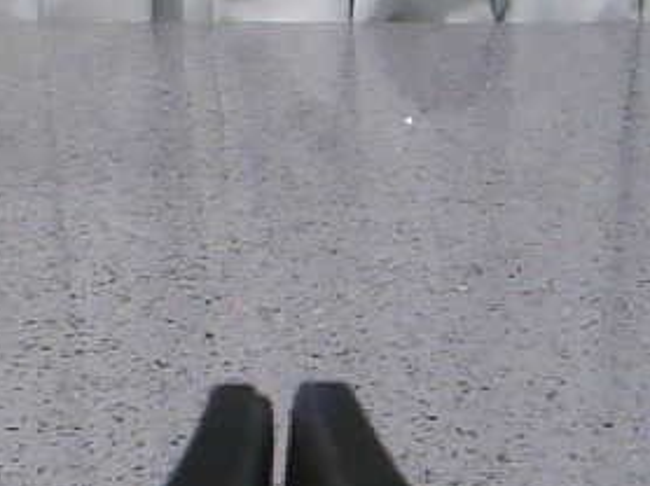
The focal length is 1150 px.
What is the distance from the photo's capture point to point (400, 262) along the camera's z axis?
0.400m

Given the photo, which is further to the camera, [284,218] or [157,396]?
[284,218]

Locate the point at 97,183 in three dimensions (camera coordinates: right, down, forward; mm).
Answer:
(-93, -24, 468)

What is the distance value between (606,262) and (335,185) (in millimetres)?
116

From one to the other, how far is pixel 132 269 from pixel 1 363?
0.068 metres

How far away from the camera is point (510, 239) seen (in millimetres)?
419

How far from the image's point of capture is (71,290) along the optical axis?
38.1cm

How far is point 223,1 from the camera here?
722mm

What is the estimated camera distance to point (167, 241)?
1.364ft

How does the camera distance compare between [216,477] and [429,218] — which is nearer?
[216,477]

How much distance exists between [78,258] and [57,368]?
76 millimetres

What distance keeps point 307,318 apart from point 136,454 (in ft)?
0.276

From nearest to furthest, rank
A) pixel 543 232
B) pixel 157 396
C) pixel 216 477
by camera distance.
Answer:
pixel 216 477 < pixel 157 396 < pixel 543 232

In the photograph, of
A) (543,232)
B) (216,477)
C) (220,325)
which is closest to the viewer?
(216,477)

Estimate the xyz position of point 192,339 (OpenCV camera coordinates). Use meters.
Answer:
(-0.040, 0.029, 0.350)

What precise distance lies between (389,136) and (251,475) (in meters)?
0.434

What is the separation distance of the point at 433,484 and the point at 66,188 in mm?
233

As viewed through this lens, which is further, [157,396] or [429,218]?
[429,218]

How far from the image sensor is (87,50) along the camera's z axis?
0.663 m

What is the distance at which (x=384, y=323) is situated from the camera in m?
0.360

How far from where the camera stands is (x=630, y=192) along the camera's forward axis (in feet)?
1.514

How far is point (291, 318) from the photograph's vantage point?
36.3cm

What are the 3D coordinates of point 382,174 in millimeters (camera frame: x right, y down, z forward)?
(24, -29, 480)
